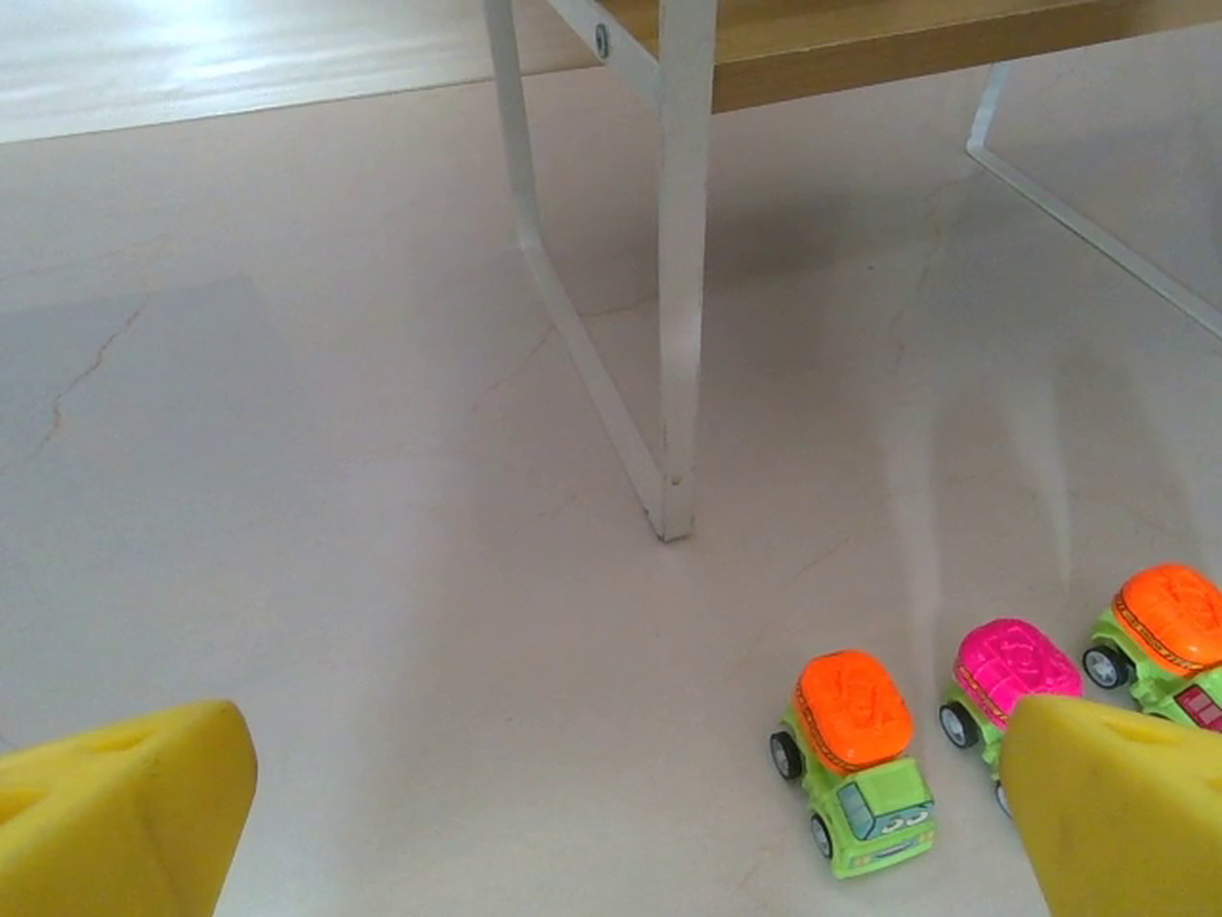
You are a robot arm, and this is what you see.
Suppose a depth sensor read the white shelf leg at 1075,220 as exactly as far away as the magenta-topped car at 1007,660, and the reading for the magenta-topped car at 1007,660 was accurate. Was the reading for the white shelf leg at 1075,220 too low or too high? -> Too low.
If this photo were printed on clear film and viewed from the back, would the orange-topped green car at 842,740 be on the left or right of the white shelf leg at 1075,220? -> Right.
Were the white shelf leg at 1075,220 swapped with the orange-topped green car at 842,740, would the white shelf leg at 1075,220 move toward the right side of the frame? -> No.
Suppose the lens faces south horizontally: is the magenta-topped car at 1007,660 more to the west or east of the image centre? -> West.
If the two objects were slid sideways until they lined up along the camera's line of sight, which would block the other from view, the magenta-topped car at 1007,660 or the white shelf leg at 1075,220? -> The magenta-topped car.
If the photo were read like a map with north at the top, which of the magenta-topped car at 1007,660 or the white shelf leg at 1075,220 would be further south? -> The magenta-topped car.
